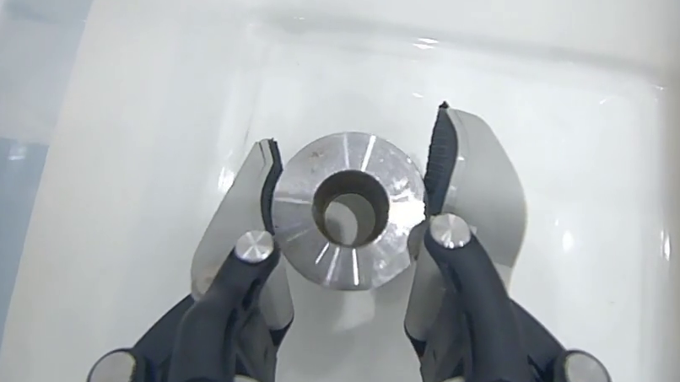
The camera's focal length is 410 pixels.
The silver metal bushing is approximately 3.6cm in width.
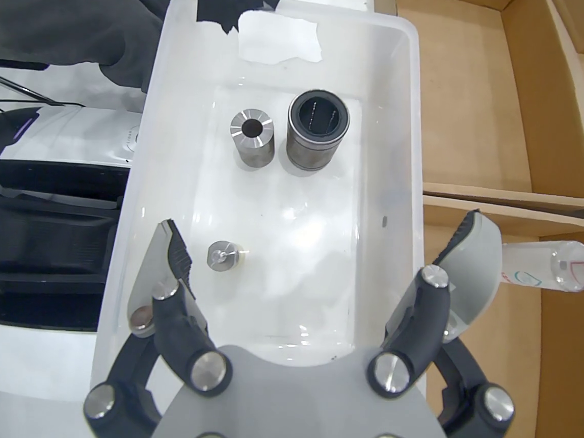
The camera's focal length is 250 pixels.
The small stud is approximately 2.7cm in width.
